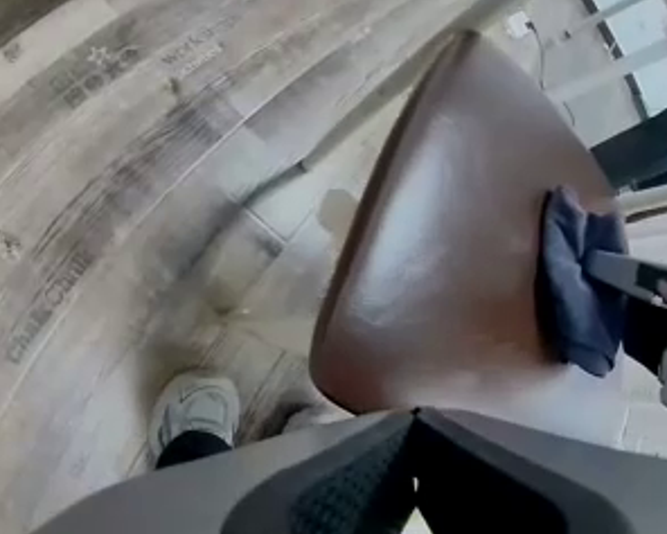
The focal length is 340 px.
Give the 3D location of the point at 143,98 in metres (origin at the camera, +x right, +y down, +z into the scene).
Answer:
(-0.318, -0.265, 0.504)

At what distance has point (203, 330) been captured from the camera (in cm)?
52.1

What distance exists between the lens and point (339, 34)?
0.682m

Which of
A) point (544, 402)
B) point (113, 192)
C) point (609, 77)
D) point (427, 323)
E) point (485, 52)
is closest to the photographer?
point (427, 323)

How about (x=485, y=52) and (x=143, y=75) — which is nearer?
(x=485, y=52)

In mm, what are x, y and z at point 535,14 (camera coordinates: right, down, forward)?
(923, -1247, 1216)

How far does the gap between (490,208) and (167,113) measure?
0.529m

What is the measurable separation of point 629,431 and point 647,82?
2.639 m

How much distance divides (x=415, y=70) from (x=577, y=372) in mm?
345

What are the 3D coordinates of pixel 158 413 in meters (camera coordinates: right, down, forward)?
(-0.254, 0.207, 0.464)

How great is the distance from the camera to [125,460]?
0.447 m

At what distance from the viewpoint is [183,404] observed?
0.469 metres

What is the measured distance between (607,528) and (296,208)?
597mm

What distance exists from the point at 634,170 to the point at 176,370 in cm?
123.0

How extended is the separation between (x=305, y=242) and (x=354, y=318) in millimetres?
449

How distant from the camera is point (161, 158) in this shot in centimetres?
51.3

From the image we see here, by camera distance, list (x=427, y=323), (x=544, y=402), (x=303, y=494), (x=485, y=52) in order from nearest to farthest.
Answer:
(x=303, y=494) → (x=427, y=323) → (x=544, y=402) → (x=485, y=52)

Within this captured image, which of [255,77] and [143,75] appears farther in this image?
[255,77]

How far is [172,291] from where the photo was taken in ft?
1.664

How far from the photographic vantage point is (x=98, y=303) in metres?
0.460

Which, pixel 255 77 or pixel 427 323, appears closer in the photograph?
pixel 427 323

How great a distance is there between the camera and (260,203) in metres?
0.579

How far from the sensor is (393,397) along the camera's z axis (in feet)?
0.555
